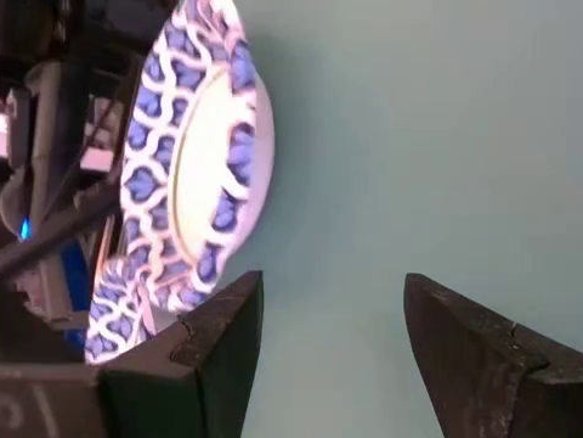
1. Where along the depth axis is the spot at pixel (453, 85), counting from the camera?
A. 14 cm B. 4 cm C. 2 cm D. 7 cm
A.
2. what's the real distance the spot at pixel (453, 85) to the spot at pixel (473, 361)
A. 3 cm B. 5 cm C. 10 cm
C.
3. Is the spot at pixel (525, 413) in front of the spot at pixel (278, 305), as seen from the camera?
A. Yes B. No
A.
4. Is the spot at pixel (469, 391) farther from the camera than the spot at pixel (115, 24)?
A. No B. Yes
A.
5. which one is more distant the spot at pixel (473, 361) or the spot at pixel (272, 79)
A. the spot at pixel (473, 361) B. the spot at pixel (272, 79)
B.
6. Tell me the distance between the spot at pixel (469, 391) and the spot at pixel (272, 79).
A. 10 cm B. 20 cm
B.
